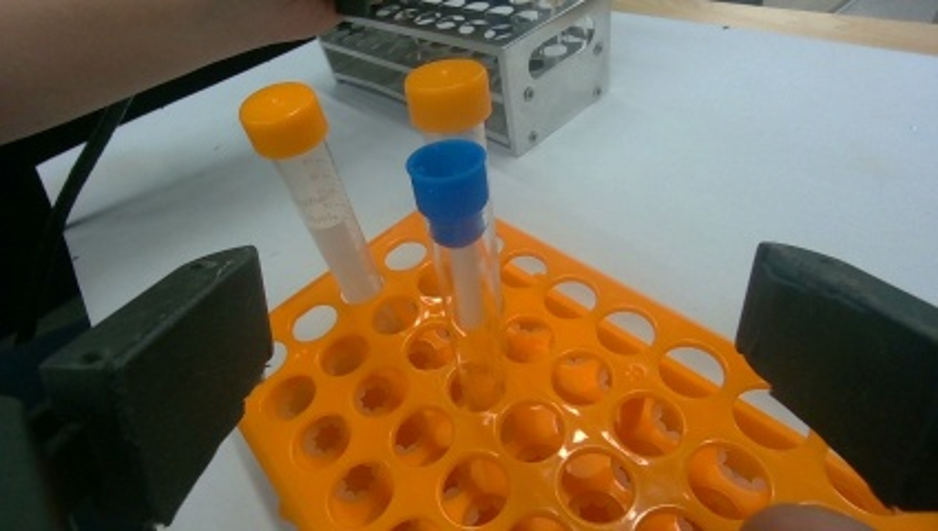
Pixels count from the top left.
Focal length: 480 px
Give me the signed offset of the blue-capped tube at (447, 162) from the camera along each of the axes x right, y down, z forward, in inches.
(-0.2, -0.8, 3.9)
